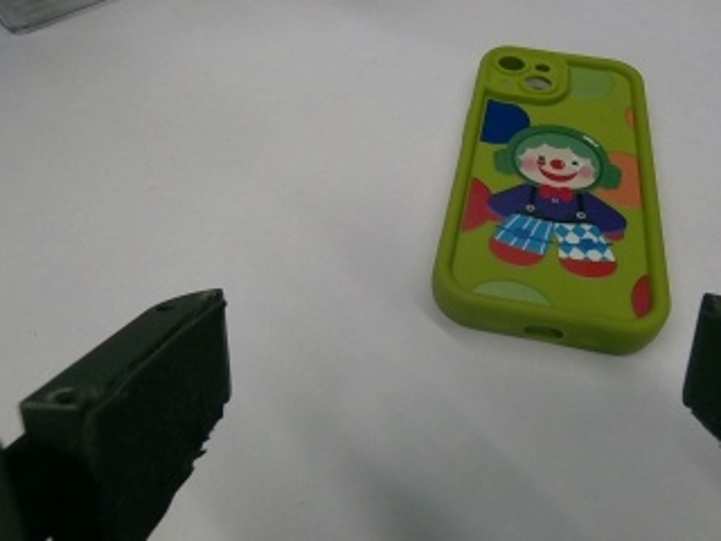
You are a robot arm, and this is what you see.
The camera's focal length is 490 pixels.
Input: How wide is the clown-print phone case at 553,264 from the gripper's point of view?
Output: ~0.074 m
